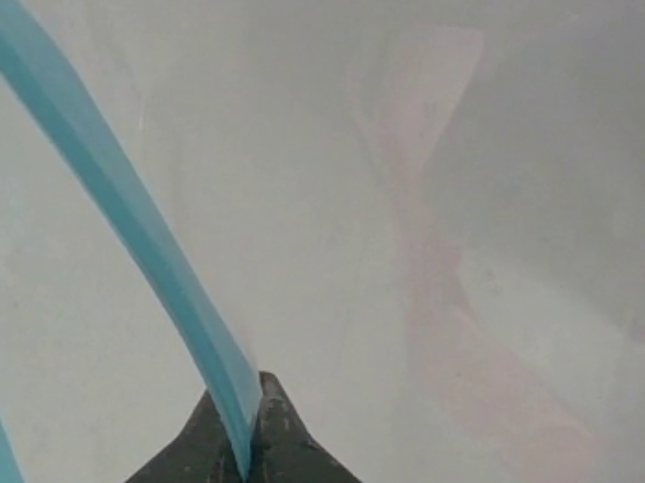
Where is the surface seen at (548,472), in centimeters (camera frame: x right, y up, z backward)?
(8.8, -9.1, -31.3)

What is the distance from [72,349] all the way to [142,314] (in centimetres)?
3.2

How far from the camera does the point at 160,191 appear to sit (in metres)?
0.301

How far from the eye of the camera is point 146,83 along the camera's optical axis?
0.297 meters

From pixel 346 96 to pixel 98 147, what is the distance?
0.314 feet

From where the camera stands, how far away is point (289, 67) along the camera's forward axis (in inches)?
11.72

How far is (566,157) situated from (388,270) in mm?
77

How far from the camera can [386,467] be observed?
1.024ft

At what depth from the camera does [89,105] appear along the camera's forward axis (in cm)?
29.7

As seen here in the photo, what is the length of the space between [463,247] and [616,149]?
0.065 meters

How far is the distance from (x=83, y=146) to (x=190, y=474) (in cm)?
23.1

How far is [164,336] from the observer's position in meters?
0.305

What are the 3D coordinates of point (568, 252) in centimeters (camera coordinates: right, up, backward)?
(9.1, -0.5, -30.5)

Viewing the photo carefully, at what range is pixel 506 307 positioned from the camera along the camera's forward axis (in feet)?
1.006

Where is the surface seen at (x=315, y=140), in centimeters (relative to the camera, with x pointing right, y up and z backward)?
(-0.4, 3.7, -30.0)

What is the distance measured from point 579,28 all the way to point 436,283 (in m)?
0.105

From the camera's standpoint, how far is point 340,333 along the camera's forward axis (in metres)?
0.307

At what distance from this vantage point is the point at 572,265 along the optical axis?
30.6cm
